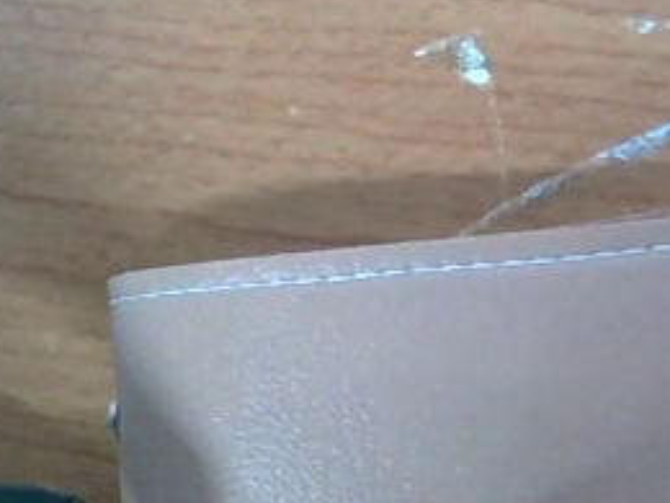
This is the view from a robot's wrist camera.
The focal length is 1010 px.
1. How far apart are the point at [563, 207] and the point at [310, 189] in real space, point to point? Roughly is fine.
3 cm
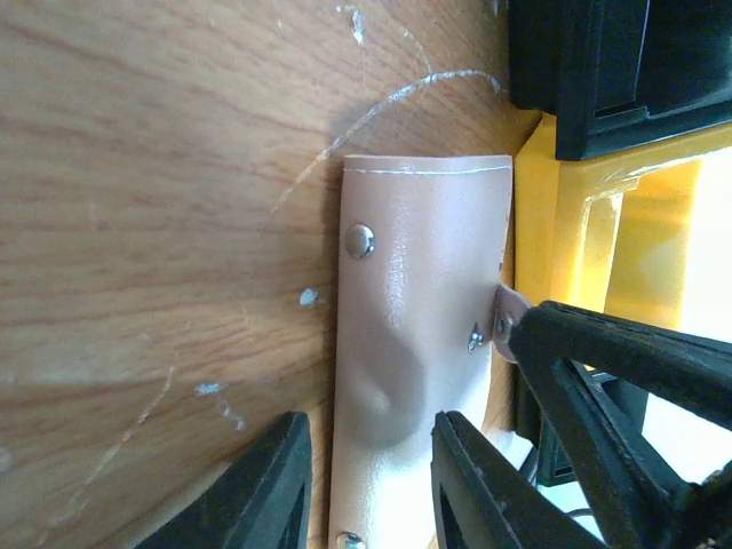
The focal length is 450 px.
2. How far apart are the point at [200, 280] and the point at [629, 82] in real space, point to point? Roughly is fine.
15 cm
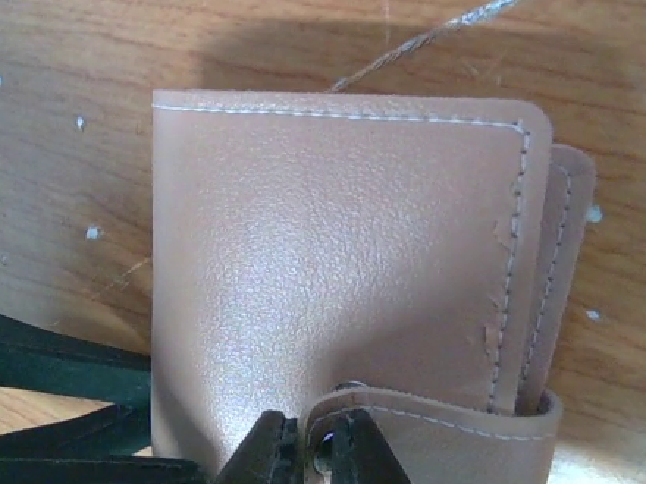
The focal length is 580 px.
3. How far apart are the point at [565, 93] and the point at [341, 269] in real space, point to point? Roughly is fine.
4 cm
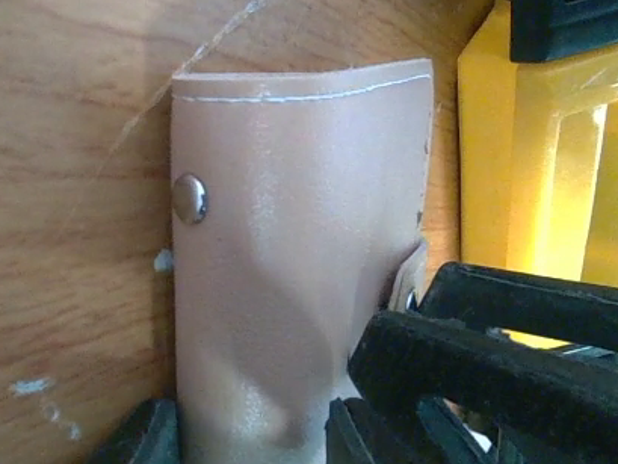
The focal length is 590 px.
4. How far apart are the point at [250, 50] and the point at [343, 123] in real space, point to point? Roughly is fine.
2 cm
